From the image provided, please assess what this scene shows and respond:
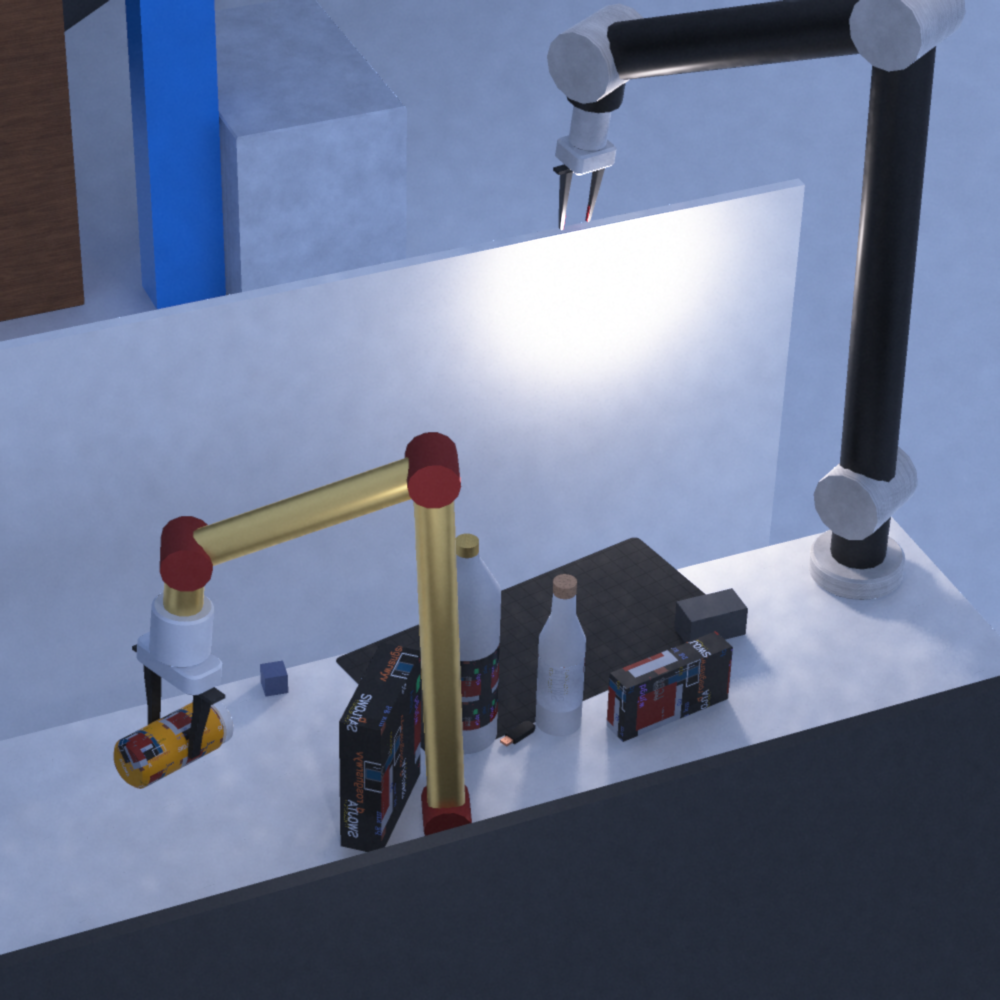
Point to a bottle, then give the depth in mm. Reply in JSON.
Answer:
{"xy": [561, 663], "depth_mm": 3590}

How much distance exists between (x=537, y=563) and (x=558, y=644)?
0.749 m

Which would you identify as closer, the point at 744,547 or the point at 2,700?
the point at 2,700

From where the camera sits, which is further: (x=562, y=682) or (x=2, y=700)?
(x=2, y=700)

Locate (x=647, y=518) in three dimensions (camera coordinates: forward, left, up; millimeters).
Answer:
(4364, -228, -29)

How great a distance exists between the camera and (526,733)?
3.654 meters

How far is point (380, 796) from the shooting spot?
3.416m

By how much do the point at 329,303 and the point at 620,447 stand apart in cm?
59.0

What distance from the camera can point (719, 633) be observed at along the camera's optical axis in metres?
3.819

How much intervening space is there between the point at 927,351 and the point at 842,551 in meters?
1.876

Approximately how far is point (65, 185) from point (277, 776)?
2.300m

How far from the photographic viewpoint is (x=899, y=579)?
12.873 ft

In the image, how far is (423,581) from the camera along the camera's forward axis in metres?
3.145

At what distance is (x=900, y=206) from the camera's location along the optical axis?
3.578 metres

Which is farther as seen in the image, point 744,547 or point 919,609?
point 744,547

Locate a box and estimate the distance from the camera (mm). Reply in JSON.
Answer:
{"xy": [669, 686], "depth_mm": 3648}

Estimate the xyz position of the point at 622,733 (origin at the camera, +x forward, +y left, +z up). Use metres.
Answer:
(3.649, -0.159, -0.302)

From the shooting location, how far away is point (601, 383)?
13.684ft

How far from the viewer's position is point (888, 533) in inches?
153.87
